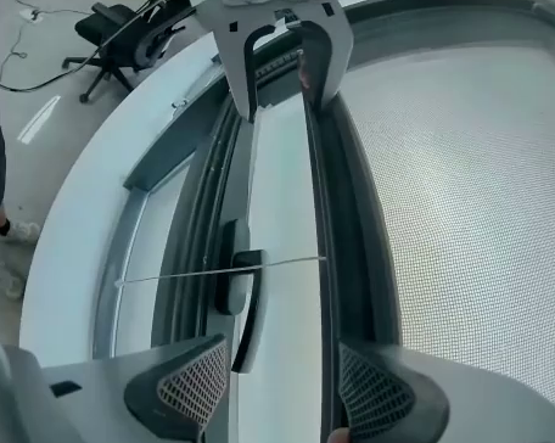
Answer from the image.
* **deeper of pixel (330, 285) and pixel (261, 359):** pixel (261, 359)
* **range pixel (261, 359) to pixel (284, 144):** 32.3 cm
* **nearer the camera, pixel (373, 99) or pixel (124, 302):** pixel (373, 99)
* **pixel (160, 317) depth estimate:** 18.1 cm
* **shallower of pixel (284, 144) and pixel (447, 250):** pixel (447, 250)
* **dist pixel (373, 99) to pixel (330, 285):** 30.3 cm
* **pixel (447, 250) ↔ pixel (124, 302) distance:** 87.0 cm
